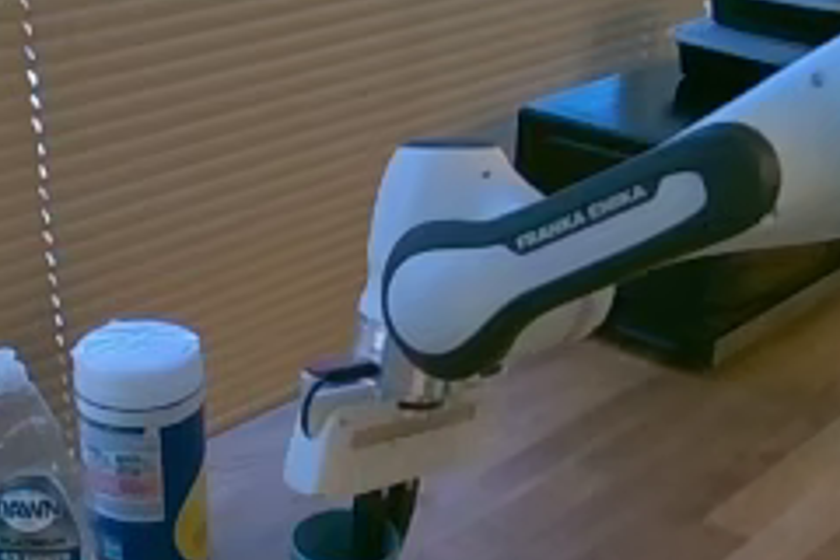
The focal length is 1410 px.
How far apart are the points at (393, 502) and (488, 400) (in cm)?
10.9
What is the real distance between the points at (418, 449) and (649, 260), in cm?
30.3
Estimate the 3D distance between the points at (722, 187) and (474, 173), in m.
0.217
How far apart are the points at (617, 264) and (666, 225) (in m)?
0.034
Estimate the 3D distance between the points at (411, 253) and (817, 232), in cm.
23.1
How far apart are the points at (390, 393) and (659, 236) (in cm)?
27.5
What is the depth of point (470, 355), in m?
0.855
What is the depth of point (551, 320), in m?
0.887
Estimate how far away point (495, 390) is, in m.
1.079
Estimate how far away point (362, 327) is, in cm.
100.1
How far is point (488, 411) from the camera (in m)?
1.092
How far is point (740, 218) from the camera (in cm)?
75.5
